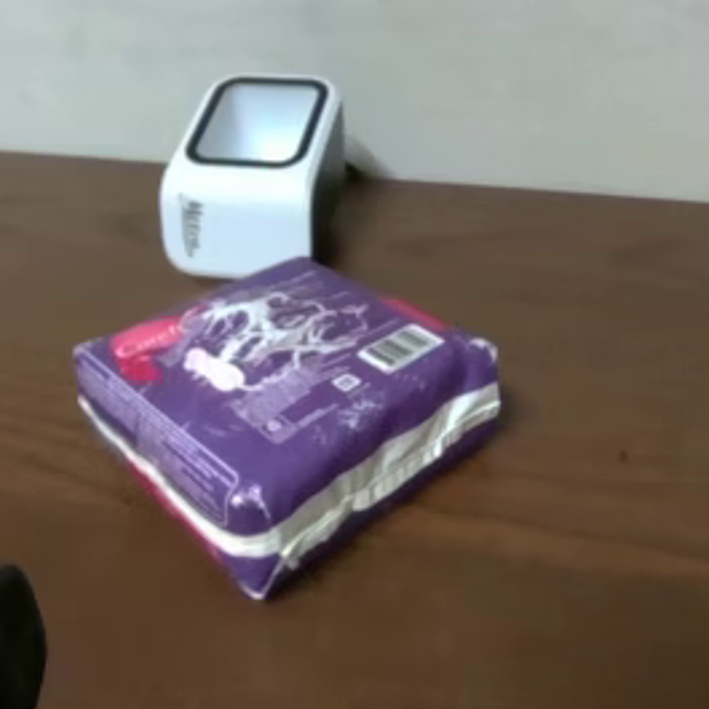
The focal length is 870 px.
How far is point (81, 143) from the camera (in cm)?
65.7
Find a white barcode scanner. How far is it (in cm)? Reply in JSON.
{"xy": [252, 185], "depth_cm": 46.8}
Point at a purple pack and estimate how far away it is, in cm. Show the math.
Location: (287, 399)
Edge pixels: (150, 486), (406, 305)
Span in pixels = sqrt((406 - 150)**2 + (486 - 305)**2) = 314 px
Physical span ~ 11.9 cm
Distance from the camera = focal length * physical span / span in pixels = 870 * 11.9 / 314 = 33.0 cm
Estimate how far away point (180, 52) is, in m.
0.605
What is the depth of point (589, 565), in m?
0.319
